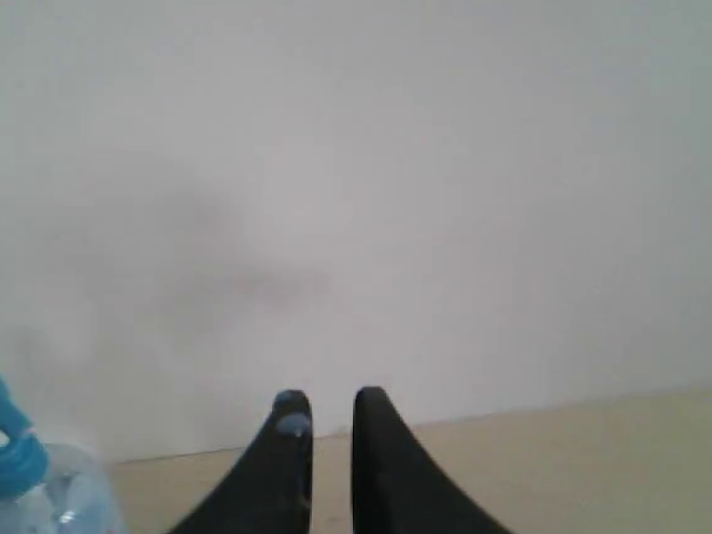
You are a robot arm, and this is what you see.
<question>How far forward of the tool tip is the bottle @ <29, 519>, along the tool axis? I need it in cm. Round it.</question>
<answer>15</answer>
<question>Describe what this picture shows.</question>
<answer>Two dark gripper fingers point toward a bare tan surface and a pale wall, with part of a clear container with a blue top at the left edge.</answer>
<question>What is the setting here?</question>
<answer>It is a plain tan surface in front of a pale grey wall.</answer>
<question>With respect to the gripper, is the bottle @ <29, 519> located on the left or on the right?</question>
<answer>left</answer>
